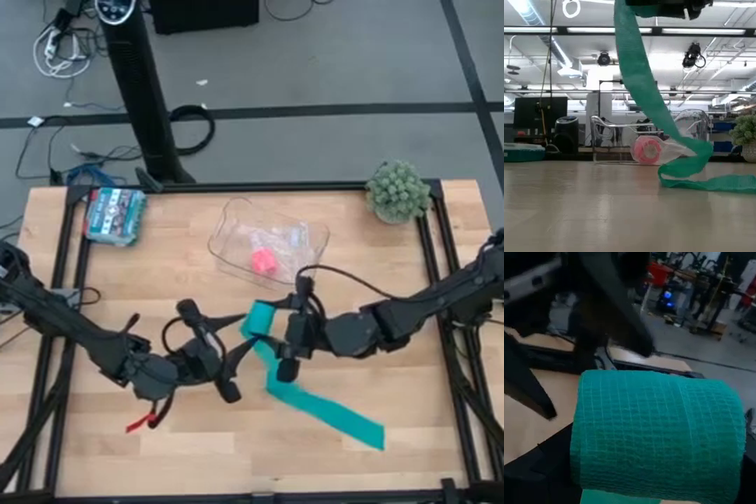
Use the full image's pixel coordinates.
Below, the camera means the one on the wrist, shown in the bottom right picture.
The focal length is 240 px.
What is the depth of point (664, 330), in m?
4.068
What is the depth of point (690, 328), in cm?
456.2
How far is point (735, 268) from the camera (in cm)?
405.7
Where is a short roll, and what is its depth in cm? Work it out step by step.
Position in the image: (657, 444)
Opposite edges: (569, 443), (745, 443)
Apparent size = 745 - 569 = 176 px
Actual size ≈ 5.2 cm
Distance = focal length · actual size / apparent size = 240 · 5.2 / 176 = 7.1 cm
